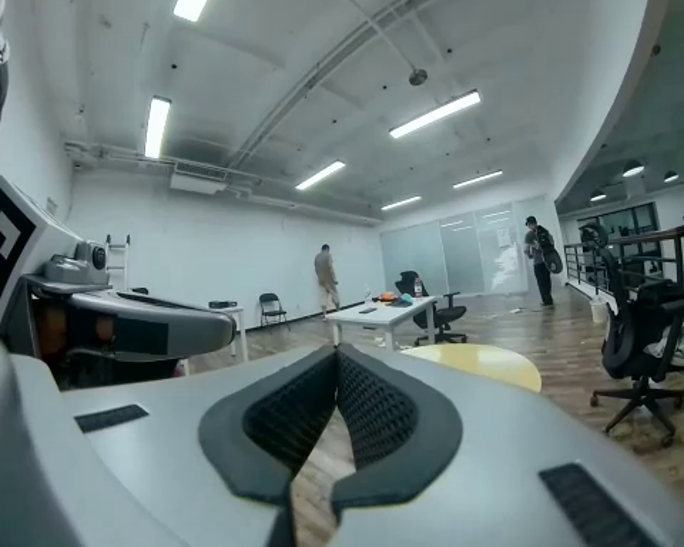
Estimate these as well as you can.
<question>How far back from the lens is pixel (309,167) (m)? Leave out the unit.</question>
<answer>4.67</answer>
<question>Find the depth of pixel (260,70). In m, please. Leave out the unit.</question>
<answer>1.73</answer>
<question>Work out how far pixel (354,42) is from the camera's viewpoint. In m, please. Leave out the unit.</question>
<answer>1.48</answer>
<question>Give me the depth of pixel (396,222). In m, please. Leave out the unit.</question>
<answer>6.87</answer>
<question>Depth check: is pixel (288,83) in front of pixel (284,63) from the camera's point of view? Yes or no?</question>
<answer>no</answer>
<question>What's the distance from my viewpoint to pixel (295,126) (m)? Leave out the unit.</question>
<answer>3.11</answer>
